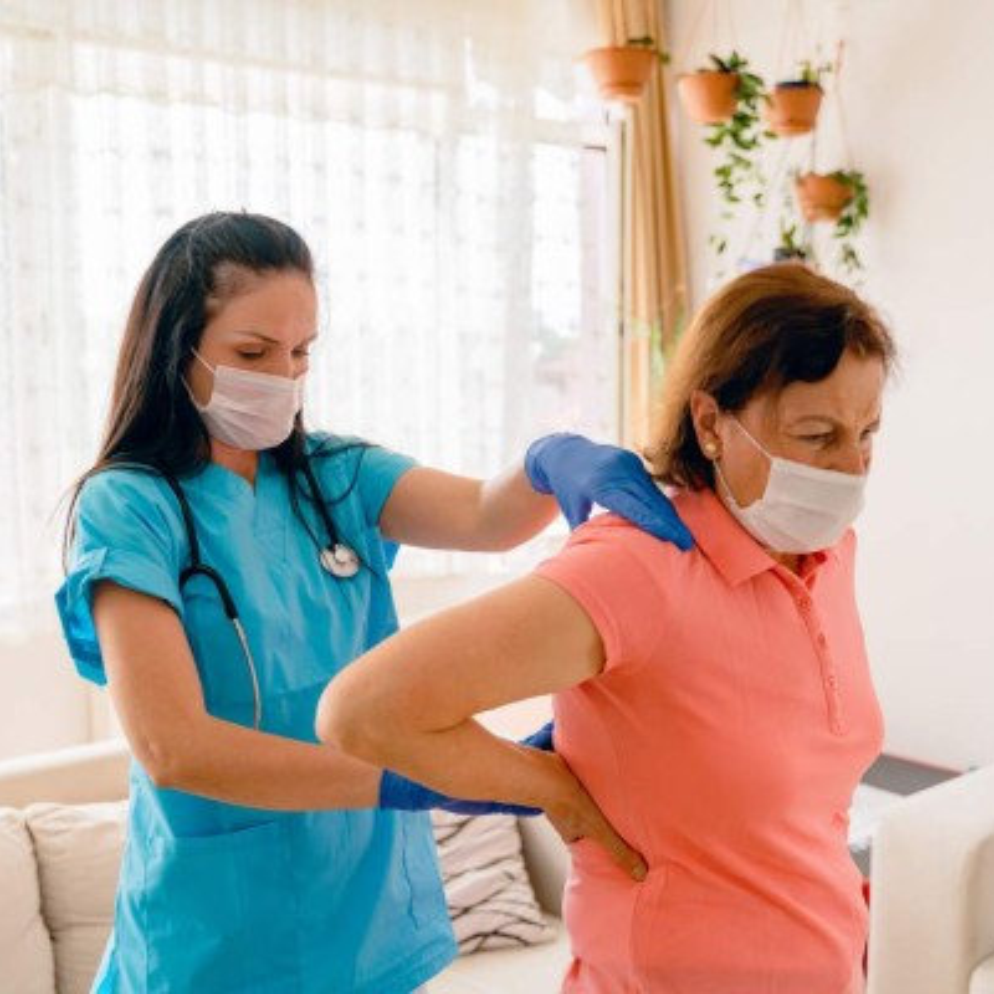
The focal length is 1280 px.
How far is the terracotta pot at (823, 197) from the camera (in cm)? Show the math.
Endpoints: (796, 195), (853, 195)
True span ≈ 15.0 cm
Apparent span = 853 - 796 = 57 px
Distance from the camera = focal length · true span / apparent span = 1280 · 15.0 / 57 = 336.8 cm
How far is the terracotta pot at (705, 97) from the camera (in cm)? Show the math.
Endpoints: (678, 83), (739, 83)
True span ≈ 16.4 cm
Apparent span = 739 - 678 = 61 px
Distance from the camera = focal length · true span / apparent span = 1280 · 16.4 / 61 = 344.1 cm
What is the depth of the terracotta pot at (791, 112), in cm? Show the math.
Endpoints: (795, 80), (795, 137)
True span ≈ 15.0 cm
Apparent span = 137 - 80 = 57 px
Distance from the camera = focal length · true span / apparent span = 1280 · 15.0 / 57 = 336.8 cm
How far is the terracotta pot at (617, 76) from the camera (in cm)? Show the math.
Endpoints: (584, 59), (657, 59)
True span ≈ 20.0 cm
Apparent span = 657 - 584 = 73 px
Distance from the camera = focal length · true span / apparent span = 1280 · 20.0 / 73 = 350.7 cm
